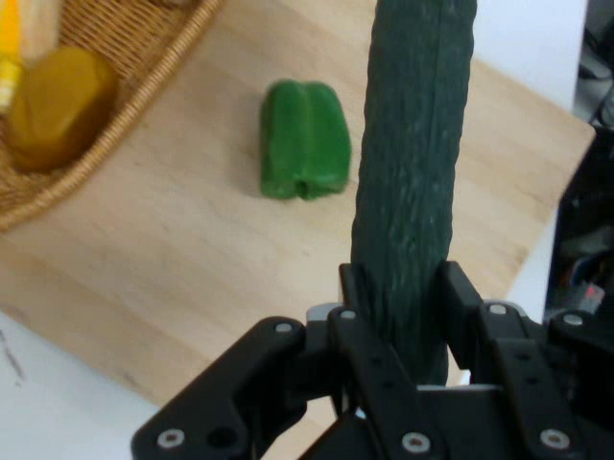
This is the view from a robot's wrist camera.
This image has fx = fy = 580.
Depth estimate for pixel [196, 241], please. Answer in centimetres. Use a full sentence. From the look of it, pixel [196, 241] is 43.2 cm from the camera.
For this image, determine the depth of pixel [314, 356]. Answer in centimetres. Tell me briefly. From the lens, pixel [314, 356] is about 14.4 cm away.
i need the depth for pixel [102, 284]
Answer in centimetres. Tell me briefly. Looking through the camera, pixel [102, 284] is about 42.3 cm away.
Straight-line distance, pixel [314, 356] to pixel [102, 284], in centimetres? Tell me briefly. Between pixel [314, 356] and pixel [102, 284], the distance is 31.7 cm.
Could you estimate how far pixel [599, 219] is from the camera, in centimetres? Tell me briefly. Pixel [599, 219] lies at roughly 83.9 cm from the camera.
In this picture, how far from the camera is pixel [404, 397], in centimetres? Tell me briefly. Pixel [404, 397] is at a depth of 10.7 cm.
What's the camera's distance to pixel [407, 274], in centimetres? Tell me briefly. Pixel [407, 274] has a depth from the camera of 18.7 cm.
